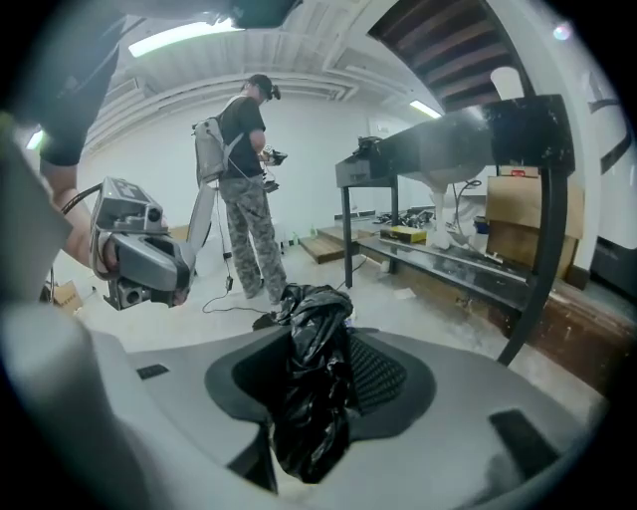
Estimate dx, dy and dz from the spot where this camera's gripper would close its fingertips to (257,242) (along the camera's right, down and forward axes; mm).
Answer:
(-341, -112, 773)

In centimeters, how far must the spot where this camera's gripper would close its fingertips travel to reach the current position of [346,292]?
101.8

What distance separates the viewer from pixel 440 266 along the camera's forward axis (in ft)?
1.649

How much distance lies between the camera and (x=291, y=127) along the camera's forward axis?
2053 millimetres

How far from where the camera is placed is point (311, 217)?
2.523 metres

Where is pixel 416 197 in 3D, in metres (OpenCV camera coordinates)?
(2.390, -1.290, 3.085)

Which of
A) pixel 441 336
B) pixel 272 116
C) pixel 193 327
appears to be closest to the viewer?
pixel 441 336

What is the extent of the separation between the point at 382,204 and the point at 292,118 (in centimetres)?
233.3

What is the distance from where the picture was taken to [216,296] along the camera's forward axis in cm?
118.7

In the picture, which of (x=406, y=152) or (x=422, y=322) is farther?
(x=422, y=322)

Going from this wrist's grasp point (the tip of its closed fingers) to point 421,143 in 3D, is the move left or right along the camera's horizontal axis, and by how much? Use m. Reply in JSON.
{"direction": "right", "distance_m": 0.293}

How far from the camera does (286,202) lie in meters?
2.338

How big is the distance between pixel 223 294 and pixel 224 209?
4.700 feet

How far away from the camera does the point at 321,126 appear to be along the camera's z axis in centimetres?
218.7

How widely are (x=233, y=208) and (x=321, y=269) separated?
3.251 feet

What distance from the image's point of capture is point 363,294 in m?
1.018

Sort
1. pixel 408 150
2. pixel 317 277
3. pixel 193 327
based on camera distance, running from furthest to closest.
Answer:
pixel 317 277 → pixel 193 327 → pixel 408 150

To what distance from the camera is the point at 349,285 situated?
1.109 m

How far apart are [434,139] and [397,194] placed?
781 mm

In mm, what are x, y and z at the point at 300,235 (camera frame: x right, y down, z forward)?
(-254, -282, 2530)

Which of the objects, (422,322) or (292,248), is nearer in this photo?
(422,322)

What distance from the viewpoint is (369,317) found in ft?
2.592

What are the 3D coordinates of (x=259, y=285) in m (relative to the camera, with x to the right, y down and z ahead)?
(-0.451, 0.267, 1.172)

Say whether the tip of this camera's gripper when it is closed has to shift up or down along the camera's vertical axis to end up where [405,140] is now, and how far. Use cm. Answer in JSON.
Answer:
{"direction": "up", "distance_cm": 38.1}

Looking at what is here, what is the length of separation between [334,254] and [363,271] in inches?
17.30

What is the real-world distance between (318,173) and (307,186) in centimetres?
31.4

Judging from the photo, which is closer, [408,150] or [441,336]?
[408,150]
